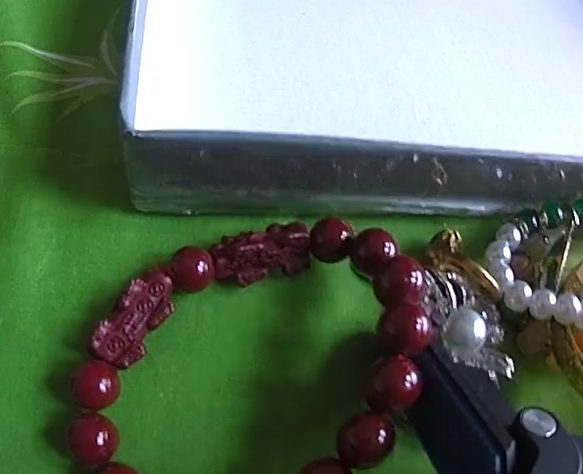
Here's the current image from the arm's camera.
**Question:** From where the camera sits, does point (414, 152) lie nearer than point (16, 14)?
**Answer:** yep

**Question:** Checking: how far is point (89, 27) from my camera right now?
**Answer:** 15.7 cm

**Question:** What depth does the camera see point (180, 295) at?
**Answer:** 11.9 cm

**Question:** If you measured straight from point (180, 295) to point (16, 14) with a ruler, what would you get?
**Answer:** 12.9 cm

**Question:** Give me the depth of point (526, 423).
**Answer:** 7.8 cm

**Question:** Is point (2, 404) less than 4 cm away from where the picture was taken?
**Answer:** nope

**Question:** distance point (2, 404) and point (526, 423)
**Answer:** 10.9 cm

